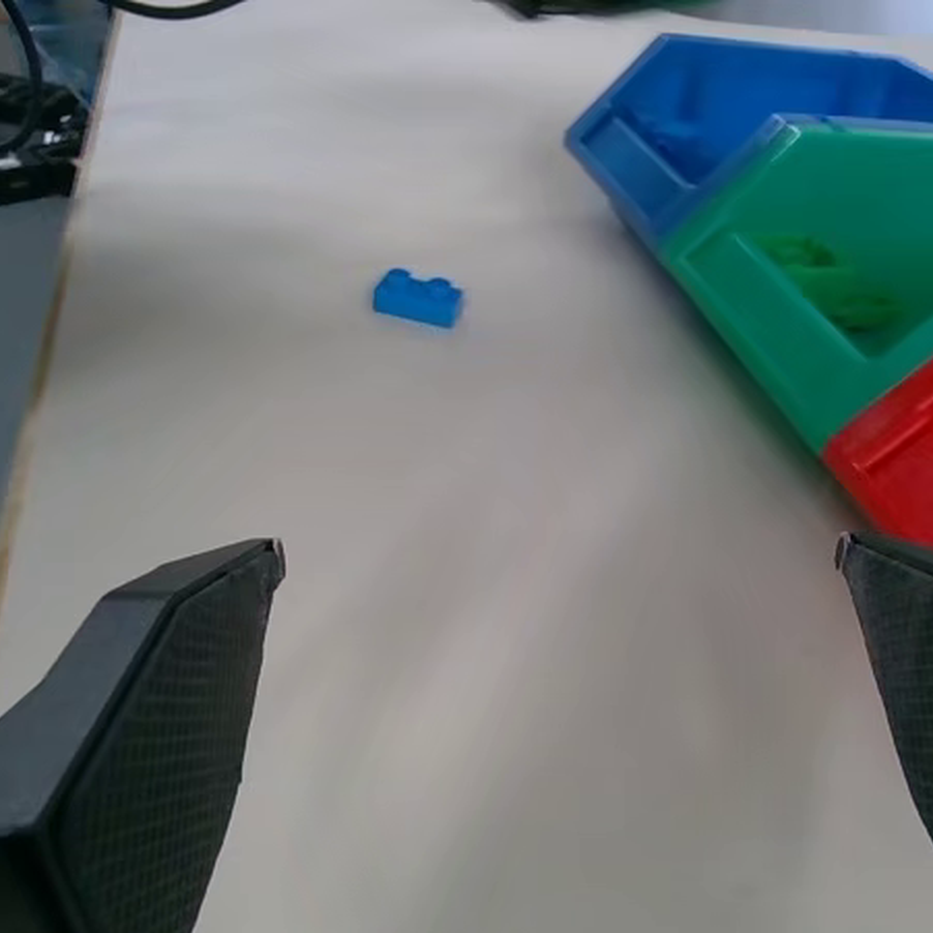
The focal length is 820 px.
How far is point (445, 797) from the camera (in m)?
0.17
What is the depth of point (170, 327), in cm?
27.3
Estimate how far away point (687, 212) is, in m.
0.30
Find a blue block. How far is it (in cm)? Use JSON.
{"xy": [429, 301], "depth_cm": 29.7}
